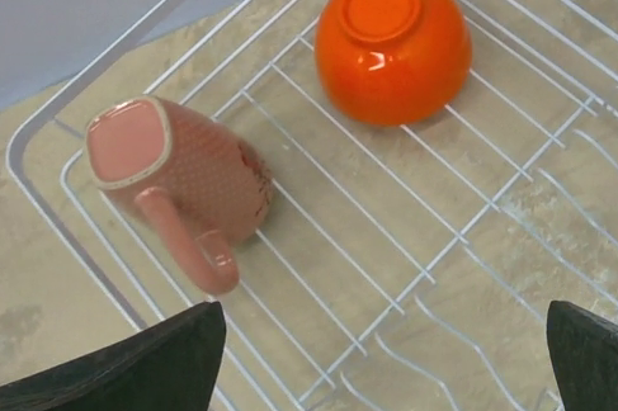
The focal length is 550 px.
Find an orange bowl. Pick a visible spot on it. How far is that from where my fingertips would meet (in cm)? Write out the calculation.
Where the fingertips would meet: at (381, 310), depth ≈ 14.6 cm
Orange bowl: at (394, 34), depth ≈ 33.5 cm
Ahead = object depth - fingertip depth = 33.5 - 14.6 = 18.9 cm
Right of the fingertips ≈ 0.4 cm
Down from the fingertips ≈ -12.1 cm
Straight-line distance = √(ahead² + right² + down²) = √(18.9² + 0.4² + (-12.1)²) = 22.4 cm
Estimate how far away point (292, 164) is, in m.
0.408
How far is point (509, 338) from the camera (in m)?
0.348
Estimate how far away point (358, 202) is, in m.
0.389
